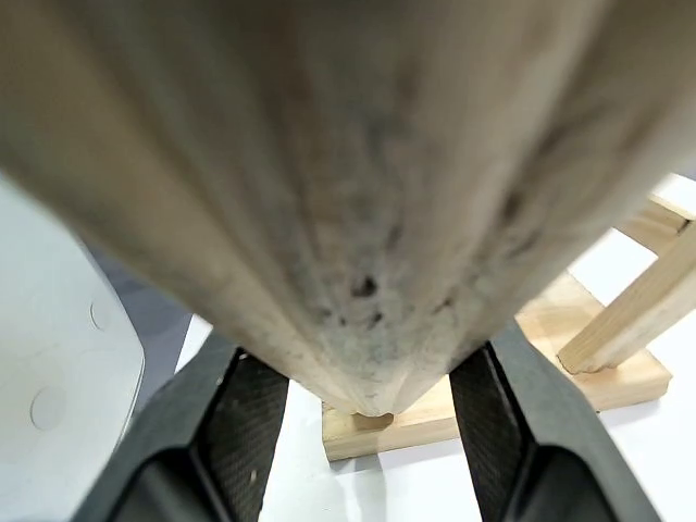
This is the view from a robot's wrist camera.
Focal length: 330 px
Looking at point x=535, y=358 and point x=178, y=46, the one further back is point x=535, y=358.
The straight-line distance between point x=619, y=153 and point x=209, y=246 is 5 cm.
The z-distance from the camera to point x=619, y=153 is 4 cm.
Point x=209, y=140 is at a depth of 3 cm.
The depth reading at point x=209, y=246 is 4 cm.
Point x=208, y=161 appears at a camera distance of 3 cm.
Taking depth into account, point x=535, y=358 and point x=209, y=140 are 7 cm apart.
